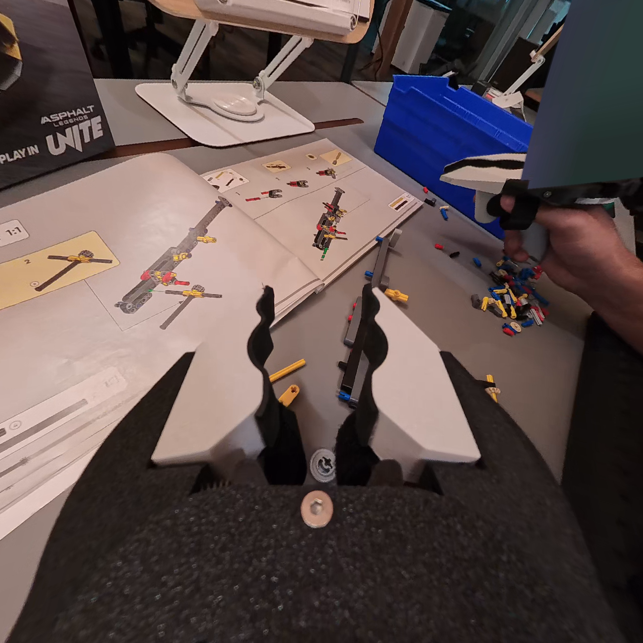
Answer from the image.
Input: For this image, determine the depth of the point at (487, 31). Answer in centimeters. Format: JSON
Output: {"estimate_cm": 445.7}
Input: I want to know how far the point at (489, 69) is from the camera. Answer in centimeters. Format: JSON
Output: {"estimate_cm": 476.3}
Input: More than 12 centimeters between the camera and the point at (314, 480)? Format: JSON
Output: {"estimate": true}
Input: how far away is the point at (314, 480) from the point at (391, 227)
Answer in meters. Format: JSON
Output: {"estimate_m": 0.299}
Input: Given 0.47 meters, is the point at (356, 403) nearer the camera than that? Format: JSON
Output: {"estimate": true}
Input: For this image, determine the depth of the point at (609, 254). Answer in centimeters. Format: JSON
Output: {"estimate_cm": 25.4}
